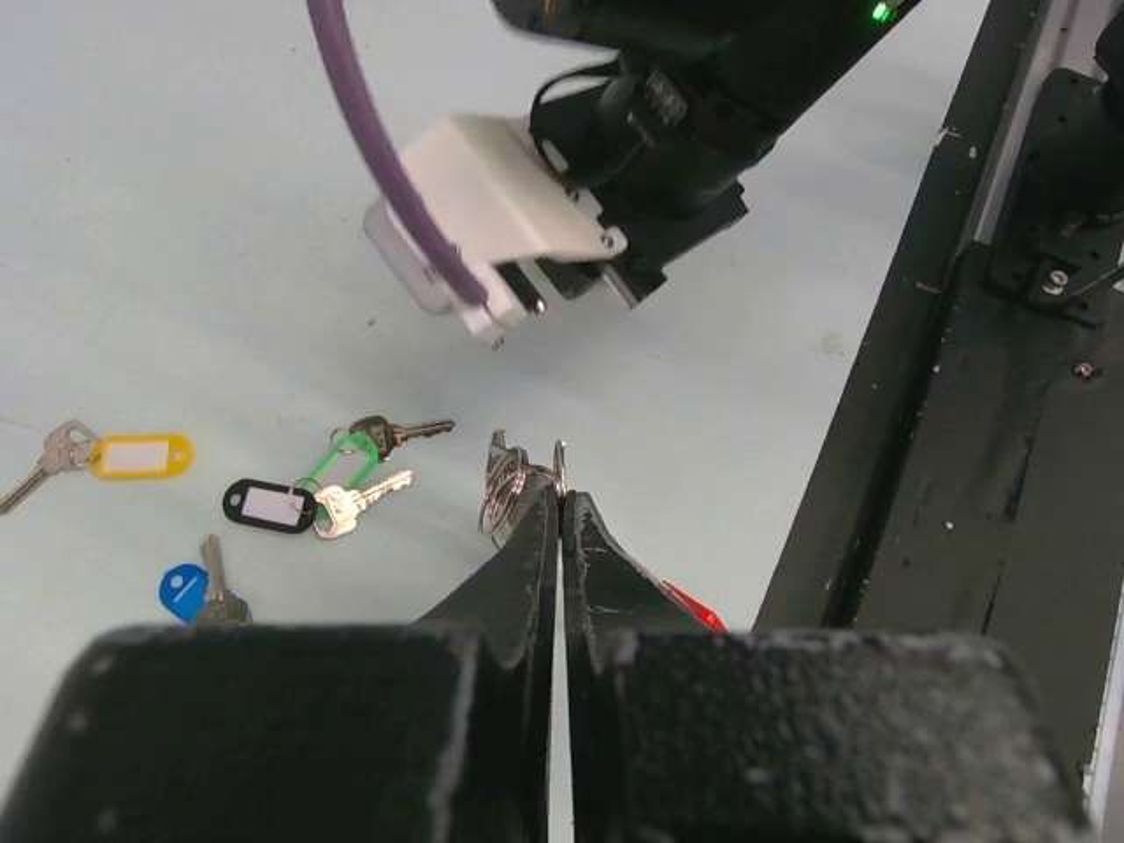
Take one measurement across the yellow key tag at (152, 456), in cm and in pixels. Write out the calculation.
Physical size ≈ 4.7 cm
Edge pixels: (92, 456), (192, 456)
Apparent size = 192 - 92 = 100 px
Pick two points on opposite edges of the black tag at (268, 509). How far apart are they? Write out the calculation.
Physical size ≈ 2.1 cm
Edge pixels: (265, 527), (274, 484)
Apparent size = √((274 - 265)² + (527 - 484)²) = 44 px
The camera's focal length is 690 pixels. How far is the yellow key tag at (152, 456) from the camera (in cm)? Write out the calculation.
Distance from the camera = focal length · physical size / apparent size = 690 · 4.7 / 100 = 32.4 cm
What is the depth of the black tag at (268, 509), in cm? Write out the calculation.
Distance from the camera = focal length · physical size / apparent size = 690 · 2.1 / 44 = 32.9 cm
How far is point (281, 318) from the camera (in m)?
0.371
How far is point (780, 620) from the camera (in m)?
0.332
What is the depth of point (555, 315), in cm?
38.4
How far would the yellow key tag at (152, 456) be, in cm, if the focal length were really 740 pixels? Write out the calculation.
Distance from the camera = focal length · physical size / apparent size = 740 · 4.7 / 100 = 34.8 cm
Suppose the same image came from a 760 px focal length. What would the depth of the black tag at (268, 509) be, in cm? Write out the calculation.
Distance from the camera = focal length · physical size / apparent size = 760 · 2.1 / 44 = 36.3 cm
